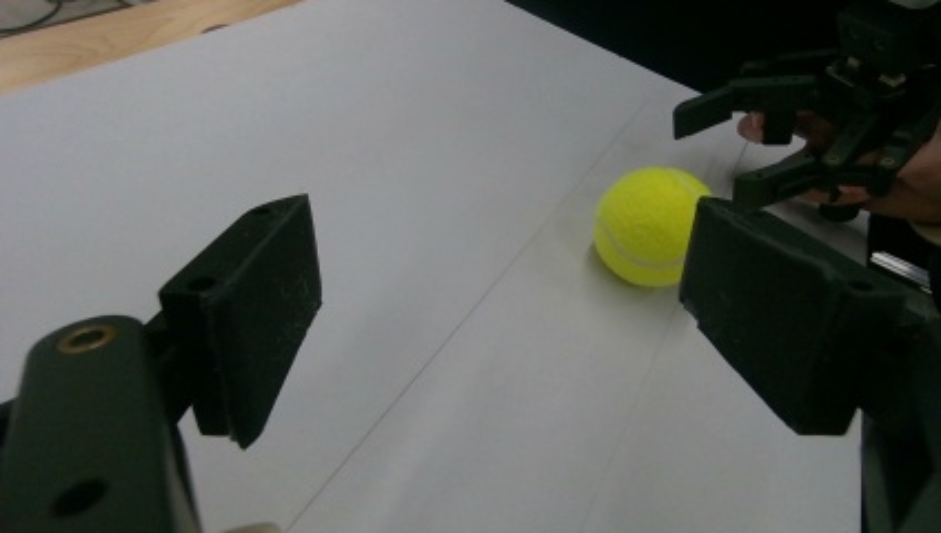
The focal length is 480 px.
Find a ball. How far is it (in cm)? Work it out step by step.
Pixel: (651, 225)
Endpoints: (625, 281), (664, 168)
Size in the image = √((664 − 625)² + (281 − 168)²) = 120 px
True size ≈ 6.4 cm
Depth = focal length × true size ÷ size in the image = 480 × 6.4 ÷ 120 = 25.6 cm
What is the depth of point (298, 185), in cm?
28.3
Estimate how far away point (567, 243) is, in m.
0.298
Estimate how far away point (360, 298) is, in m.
0.242
